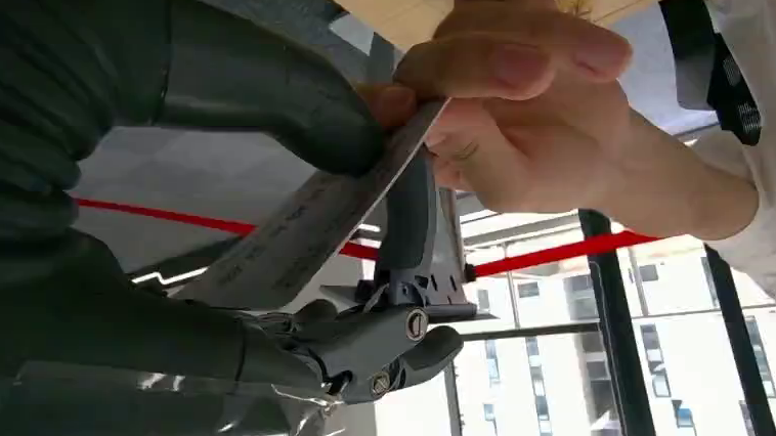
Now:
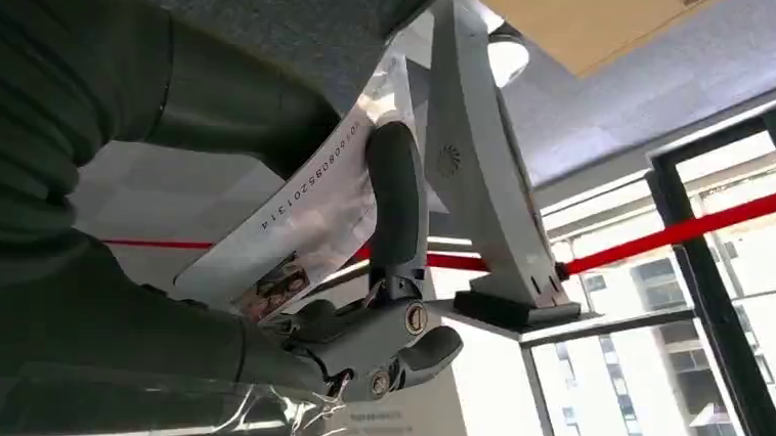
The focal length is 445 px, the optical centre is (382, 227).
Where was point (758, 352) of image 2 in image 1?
[660, 367]
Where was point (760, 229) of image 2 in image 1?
[677, 257]
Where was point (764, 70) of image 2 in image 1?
[697, 107]
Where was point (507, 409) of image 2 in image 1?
[429, 401]
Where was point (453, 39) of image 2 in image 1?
hidden
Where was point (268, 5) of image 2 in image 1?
out of view
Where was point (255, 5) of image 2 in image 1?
out of view
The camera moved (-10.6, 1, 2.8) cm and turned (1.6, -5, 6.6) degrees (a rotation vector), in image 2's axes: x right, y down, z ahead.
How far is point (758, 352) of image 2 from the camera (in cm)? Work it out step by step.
Same point in image 1: (660, 367)
Lens distortion: small
Without the rotation = (660, 367) rotated by (-1.6, 5, -6.6) degrees = (736, 352)
Disparity in x = 736 − 758 = -22 px
Pixels from centre = 736 − 382 = 354 px
Depth = (focal length × move right − pixels from centre × move ahead) / disparity = (445 × (-10.6) − 354 × 2.8) / (-22) = (-4717 − 991.2) / (-22) = -5708.2 / (-22) = 259.5 cm
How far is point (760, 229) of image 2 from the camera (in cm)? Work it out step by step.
Same point in image 1: (677, 257)
Lens distortion: small
Without the rotation = (677, 257) rotated by (-1.6, 5, -6.6) degrees = (739, 233)
Disparity in x = 739 − 760 = -21 px
Pixels from centre = 739 − 382 = 357 px
Depth = (focal length × move right − pixels from centre × move ahead) / disparity = (445 × (-10.6) − 357 × 2.8) / (-21) = (-4717 − 999.6) / (-21) = -5716.6 / (-21) = 272.2 cm
